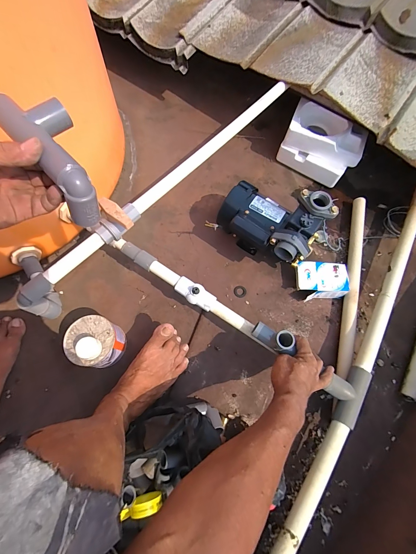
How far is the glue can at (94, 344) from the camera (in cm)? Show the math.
Edges: (62, 341), (126, 341)
Physical size ≈ 13.5 cm
Size in pixels = 126 - 62 = 64 px
Focal length ≈ 260 px
Depth = focal length * physical size / size in pixels = 260 * 13.5 / 64 = 54.8 cm
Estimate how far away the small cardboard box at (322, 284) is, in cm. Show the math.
Edges: (296, 281), (349, 281)
Physical size ≈ 13.4 cm
Size in pixels = 349 - 296 = 53 px
Depth = focal length * physical size / size in pixels = 260 * 13.4 / 53 = 65.7 cm
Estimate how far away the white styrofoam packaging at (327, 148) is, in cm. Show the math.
Edges: (287, 128), (358, 164)
Physical size ≈ 23.3 cm
Size in pixels = sqrt((358 - 287)^2 + (164 - 128)^2) = 80 px
Depth = focal length * physical size / size in pixels = 260 * 23.3 / 80 = 75.7 cm
